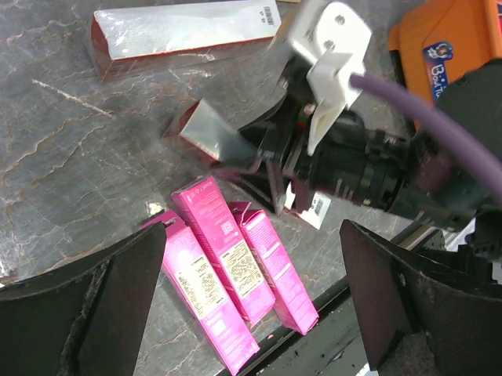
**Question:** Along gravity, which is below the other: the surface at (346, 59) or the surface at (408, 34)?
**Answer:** It's the surface at (408, 34).

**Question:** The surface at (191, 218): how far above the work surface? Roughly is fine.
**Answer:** Its height is 1 inch.

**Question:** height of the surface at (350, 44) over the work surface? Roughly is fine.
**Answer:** It's 8 inches up.

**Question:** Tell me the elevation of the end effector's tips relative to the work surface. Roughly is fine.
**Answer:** The drop is 7 inches.

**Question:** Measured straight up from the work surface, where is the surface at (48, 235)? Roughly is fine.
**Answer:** Its height is 0 inches.

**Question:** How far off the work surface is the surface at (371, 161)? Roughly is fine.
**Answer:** It's 7 inches up.

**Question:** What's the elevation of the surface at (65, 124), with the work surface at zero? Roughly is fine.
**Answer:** Its height is 0 inches.

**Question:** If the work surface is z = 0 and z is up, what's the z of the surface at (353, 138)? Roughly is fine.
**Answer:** Its height is 7 inches.

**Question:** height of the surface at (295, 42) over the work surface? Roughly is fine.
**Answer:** Its height is 8 inches.

